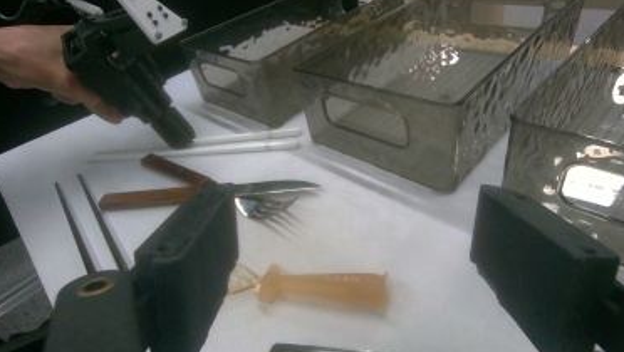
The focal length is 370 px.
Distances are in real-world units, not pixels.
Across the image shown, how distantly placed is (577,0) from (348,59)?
218 mm

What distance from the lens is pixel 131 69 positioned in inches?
14.07

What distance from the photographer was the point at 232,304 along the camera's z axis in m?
0.23

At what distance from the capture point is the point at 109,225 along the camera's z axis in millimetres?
318

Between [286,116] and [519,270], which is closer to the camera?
[519,270]

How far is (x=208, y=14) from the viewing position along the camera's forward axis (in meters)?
1.15

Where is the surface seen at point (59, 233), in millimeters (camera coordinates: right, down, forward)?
(-220, 51, 322)

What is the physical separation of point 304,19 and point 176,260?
1.828ft

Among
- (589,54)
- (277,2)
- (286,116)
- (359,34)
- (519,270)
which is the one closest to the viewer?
(519,270)

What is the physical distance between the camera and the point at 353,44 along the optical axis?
1.183 feet

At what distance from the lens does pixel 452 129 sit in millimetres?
234

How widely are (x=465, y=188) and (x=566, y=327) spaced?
0.714 feet

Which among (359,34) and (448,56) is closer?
(359,34)

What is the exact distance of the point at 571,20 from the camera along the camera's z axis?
1.110 ft

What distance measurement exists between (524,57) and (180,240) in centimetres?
30.1

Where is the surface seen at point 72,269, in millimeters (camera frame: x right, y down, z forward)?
(-185, 72, 284)

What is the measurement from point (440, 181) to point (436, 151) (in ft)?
0.09

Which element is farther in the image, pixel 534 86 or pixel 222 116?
pixel 222 116

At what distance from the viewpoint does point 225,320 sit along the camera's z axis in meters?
0.22

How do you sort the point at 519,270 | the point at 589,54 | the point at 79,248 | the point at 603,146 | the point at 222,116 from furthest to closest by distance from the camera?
the point at 222,116, the point at 79,248, the point at 589,54, the point at 603,146, the point at 519,270

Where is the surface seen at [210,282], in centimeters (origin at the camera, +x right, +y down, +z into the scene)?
(-2.1, 2.2, 7.7)

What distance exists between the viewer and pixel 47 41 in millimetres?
325

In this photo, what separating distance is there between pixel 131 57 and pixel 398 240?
290 mm
